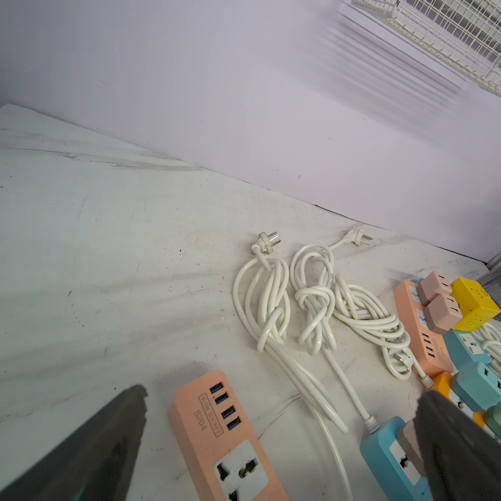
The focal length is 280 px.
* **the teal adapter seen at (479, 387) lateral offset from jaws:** 242mm right
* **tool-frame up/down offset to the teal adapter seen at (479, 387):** 216mm down
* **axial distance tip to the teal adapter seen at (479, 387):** 176mm
